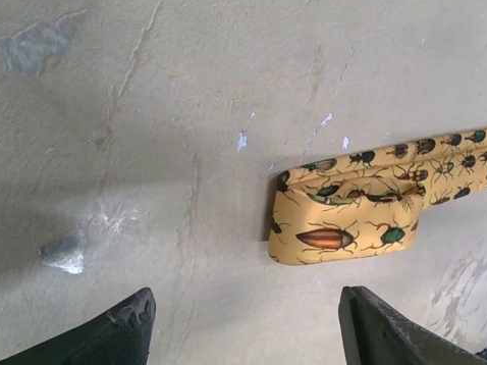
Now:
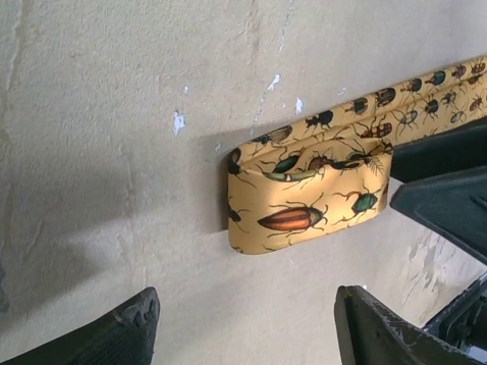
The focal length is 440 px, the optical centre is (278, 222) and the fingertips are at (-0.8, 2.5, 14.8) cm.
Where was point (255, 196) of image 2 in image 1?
[297, 213]
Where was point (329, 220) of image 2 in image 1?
[359, 245]
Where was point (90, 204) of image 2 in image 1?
[160, 197]
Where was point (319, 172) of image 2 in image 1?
[355, 201]
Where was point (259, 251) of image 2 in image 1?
[293, 262]
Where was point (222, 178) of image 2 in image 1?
[270, 195]
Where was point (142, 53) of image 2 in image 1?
[223, 81]
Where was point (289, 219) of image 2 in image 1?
[324, 238]
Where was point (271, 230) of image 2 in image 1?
[306, 245]
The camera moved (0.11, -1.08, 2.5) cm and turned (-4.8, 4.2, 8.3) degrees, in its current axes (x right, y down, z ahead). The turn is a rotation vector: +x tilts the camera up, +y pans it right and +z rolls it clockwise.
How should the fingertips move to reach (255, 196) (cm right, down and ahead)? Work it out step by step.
Same point in image 1: (297, 213)
Lens distortion: small
With the camera's turn undone = (297, 213) rotated by (4.8, -4.2, -8.3) degrees = (261, 176)
Disparity in y = 176 - 196 = -20 px
Pixels from centre = 176 - 222 = -46 px
Depth = (focal length * move down - pixels from centre * move ahead) / disparity = (440 * (-1.08) - (-46) * 2.5) / (-20) = (-475.2 - (-115)) / (-20) = -360.2 / (-20) = 18.0 cm
Right of the camera = (x - centre x) * depth / focal length = (255 - 278) * 18.0 / 440 = -0.9 cm
Down from the camera = (y - centre y) * depth / focal length = (196 - 222) * 18.0 / 440 = -1.1 cm
From the fingertips = (right, down, depth) - fingertips = (-0.9, -1.1, 18.0) - (-0.8, 2.5, 14.8) = (-0.1, -3.6, 3.2) cm
Between the fingers? no
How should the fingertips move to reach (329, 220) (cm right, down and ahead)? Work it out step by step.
Same point in image 1: (359, 245)
Lens distortion: small
With the camera's turn undone = (359, 245) rotated by (4.8, -4.2, -8.3) degrees = (326, 199)
Disparity in y = 199 - 220 = -21 px
Pixels from centre = 199 - 222 = -23 px
Depth = (focal length * move down - pixels from centre * move ahead) / disparity = (440 * (-1.08) - (-23) * 2.5) / (-21) = (-475.2 - (-57.5)) / (-21) = -417.7 / (-21) = 19.9 cm
Right of the camera = (x - centre x) * depth / focal length = (329 - 278) * 19.9 / 440 = 2.3 cm
Down from the camera = (y - centre y) * depth / focal length = (220 - 222) * 19.9 / 440 = -0.1 cm
From the fingertips = (right, down, depth) - fingertips = (2.3, -0.1, 19.9) - (-0.8, 2.5, 14.8) = (3.1, -2.6, 5.1) cm
Between the fingers? no
